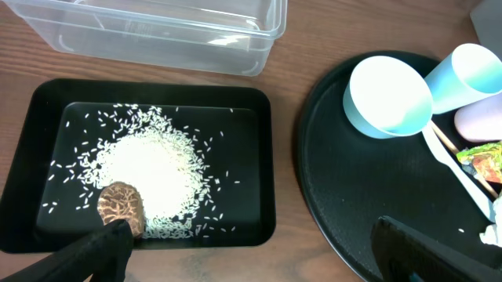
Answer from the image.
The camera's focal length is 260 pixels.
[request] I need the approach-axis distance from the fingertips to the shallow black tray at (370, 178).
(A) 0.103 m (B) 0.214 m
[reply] (B)
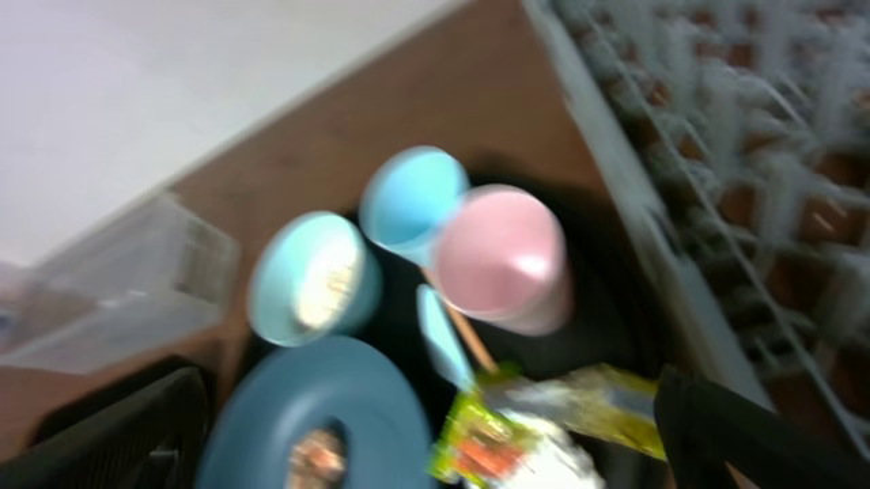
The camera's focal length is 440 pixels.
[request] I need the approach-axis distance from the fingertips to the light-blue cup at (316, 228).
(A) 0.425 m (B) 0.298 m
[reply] (B)
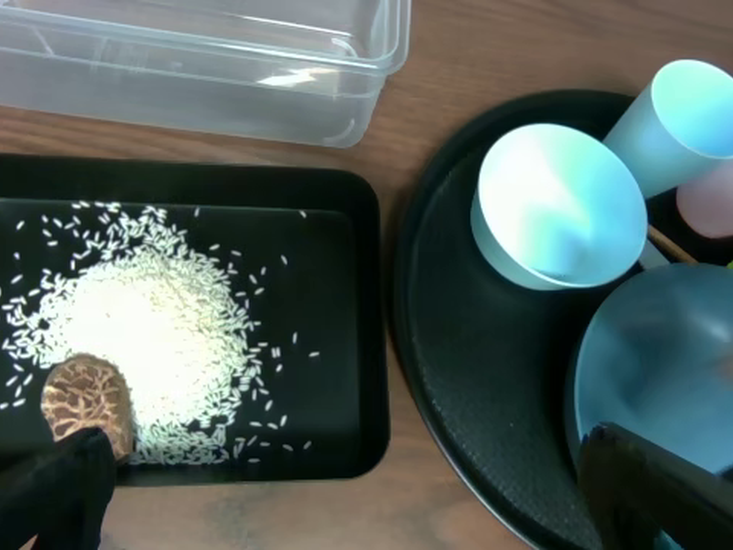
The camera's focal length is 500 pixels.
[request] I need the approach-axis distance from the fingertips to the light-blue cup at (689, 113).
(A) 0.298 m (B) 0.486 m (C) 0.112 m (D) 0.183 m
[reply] (A)
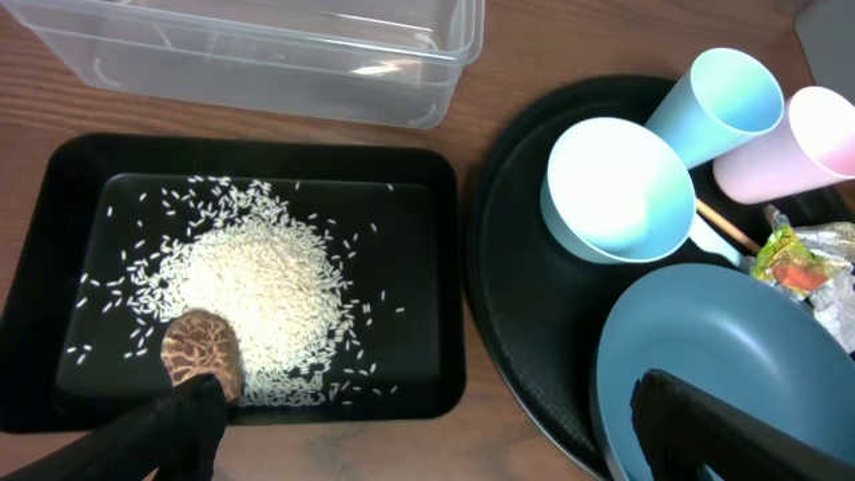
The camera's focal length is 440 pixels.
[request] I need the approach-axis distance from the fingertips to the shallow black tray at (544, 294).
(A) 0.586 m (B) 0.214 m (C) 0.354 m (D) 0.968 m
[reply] (B)
